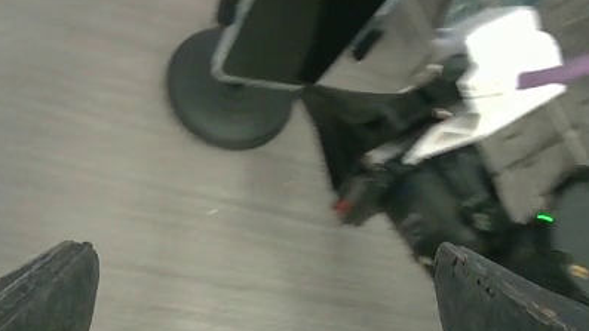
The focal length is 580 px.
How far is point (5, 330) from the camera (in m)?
0.10
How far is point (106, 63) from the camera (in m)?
0.48
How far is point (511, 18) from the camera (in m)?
0.25
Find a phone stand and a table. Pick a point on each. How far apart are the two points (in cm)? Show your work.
Phone stand: at (230, 110), depth ≈ 48.0 cm
Table: at (27, 123), depth ≈ 44.8 cm
Difference across the image ≈ 15.5 cm
Depth difference = 48.0 − 44.8 = 3.2 cm
Straight-line distance = √(difference across the image² + depth difference²) = √(15.5² + 3.2²) = 15.8 cm
